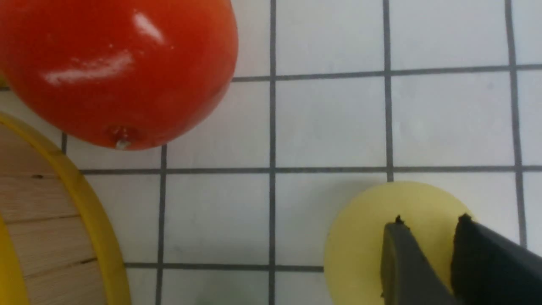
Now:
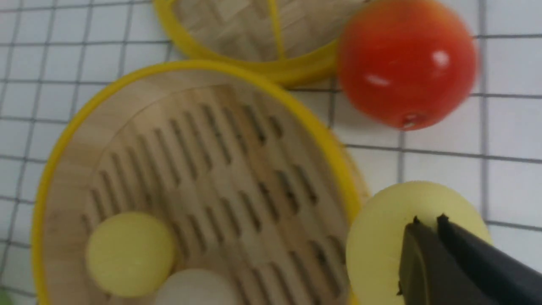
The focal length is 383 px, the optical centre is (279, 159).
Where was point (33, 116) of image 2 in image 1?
out of view
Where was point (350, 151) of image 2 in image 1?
[91, 180]
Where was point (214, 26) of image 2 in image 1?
out of view
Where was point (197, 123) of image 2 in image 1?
out of view
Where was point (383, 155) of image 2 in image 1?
[139, 181]
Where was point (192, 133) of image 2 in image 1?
out of view
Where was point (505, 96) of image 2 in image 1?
[294, 79]
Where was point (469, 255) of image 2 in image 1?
on the gripper
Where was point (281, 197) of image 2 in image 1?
out of view
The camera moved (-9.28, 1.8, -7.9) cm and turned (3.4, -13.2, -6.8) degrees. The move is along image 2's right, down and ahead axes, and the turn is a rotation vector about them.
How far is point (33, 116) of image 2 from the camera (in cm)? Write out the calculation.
Same point in image 1: out of view, so can't triangulate
Estimated depth ≈ 37.0 cm
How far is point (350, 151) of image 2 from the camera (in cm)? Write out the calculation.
Same point in image 1: (91, 180)
Lens distortion: small
Corrected for the turn = (91, 180) rotated by (-3.4, 13.2, 6.8) degrees = (188, 185)
Disparity in x = 188 - 350 = -162 px
Pixels from centre = 188 - 279 = -91 px
Depth = (focal length · move right - pixels from centre · move ahead) / disparity = (383 · (-9.28) - (-91) · (-7.9)) / (-162) = (-3554.24 - 718.9) / (-162) = -4273.14 / (-162) = 26.4 cm
